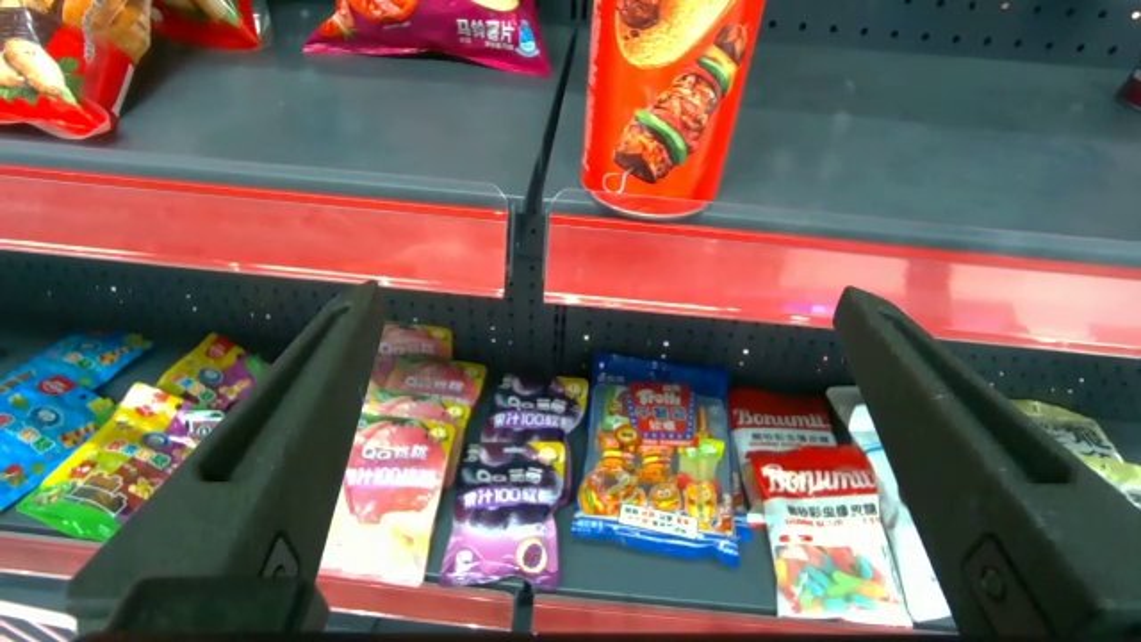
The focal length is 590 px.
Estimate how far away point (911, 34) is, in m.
0.467
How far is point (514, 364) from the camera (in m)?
0.714
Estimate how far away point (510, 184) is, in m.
0.269
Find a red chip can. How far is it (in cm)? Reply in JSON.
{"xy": [671, 45], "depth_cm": 20.8}
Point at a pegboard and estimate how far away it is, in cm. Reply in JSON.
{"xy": [1072, 32], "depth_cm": 45.8}
